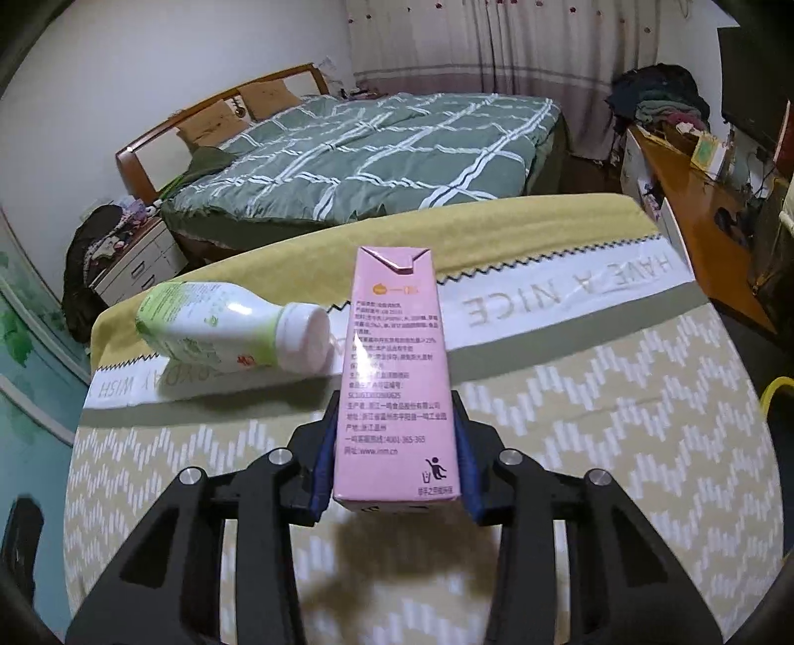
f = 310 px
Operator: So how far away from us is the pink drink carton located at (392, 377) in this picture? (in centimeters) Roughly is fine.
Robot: It's 11 centimeters away.
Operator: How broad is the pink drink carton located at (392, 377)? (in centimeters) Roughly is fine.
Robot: Roughly 4 centimeters.
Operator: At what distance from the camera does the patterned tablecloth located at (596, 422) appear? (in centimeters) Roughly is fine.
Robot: Approximately 13 centimeters.
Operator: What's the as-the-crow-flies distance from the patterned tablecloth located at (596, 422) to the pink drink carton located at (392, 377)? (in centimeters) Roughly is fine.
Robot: Estimated: 11 centimeters.
